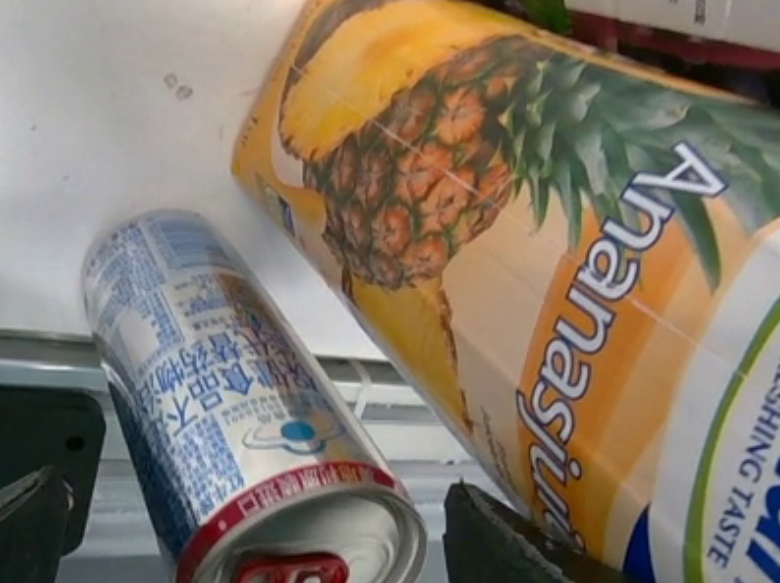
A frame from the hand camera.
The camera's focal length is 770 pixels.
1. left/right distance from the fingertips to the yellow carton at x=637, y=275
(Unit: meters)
Something like 0.054m to the right.
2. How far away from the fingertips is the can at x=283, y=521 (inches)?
Roughly 0.4in.
